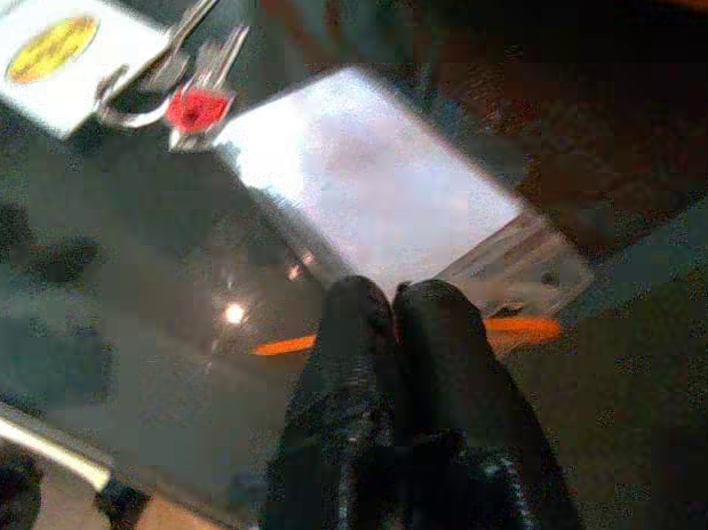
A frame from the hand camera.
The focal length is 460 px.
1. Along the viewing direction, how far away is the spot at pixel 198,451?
12.0 cm.
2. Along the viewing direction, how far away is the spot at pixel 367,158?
13.8 cm.
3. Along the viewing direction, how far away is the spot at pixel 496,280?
12.4 cm.
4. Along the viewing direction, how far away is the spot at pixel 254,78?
15.1 cm.
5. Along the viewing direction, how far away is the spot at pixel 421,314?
8.1 cm.
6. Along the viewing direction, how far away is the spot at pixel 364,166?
13.7 cm.
